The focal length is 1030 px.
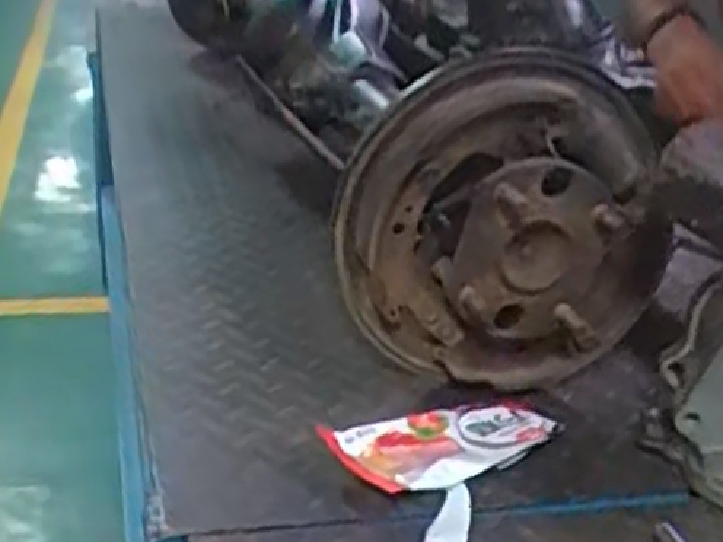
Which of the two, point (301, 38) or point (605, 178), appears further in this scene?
point (301, 38)

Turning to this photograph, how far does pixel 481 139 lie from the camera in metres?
0.757

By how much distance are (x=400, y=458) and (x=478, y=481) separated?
0.188 feet

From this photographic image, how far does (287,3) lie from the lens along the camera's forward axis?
149.1 centimetres

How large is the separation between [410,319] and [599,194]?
0.573ft

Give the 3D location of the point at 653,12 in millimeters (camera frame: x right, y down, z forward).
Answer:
(322, -285, 1134)

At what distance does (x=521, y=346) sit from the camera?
0.808 metres

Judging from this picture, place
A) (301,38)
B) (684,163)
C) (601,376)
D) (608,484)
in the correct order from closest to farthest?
(684,163), (608,484), (601,376), (301,38)

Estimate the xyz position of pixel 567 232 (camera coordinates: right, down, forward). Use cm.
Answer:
(15.3, -2.9, 76.3)

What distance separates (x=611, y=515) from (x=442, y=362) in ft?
0.600

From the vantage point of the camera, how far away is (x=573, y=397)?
0.858 metres

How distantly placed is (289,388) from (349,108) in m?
0.405

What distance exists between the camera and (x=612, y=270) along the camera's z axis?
799 mm

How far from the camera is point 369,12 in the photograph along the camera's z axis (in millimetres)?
1402

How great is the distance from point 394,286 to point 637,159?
0.676 feet

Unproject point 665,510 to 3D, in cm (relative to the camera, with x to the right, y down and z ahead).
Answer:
(21.0, 16.6, 71.1)

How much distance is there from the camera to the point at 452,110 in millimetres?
751

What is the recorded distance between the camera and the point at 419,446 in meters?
0.733

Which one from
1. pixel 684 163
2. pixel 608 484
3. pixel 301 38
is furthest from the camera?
pixel 301 38

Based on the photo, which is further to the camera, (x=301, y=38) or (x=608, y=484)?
(x=301, y=38)

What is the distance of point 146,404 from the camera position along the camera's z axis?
2.573ft

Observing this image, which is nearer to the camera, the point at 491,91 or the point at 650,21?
the point at 491,91

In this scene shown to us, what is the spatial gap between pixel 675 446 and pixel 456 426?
0.517 feet
